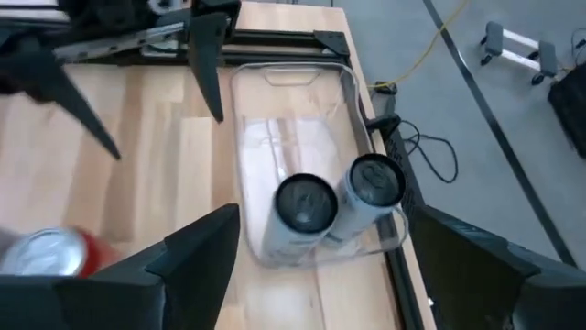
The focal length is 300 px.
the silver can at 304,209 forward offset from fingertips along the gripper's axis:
124 mm
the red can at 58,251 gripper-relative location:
Left by 202 mm, down by 91 mm, forward by 100 mm
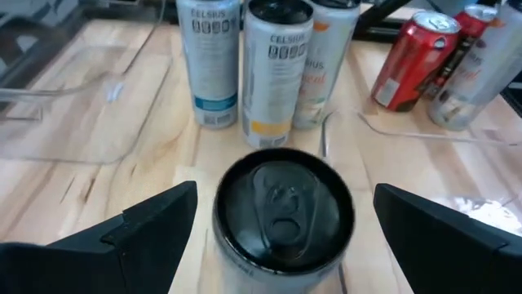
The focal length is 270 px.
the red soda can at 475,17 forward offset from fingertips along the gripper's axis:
266 mm
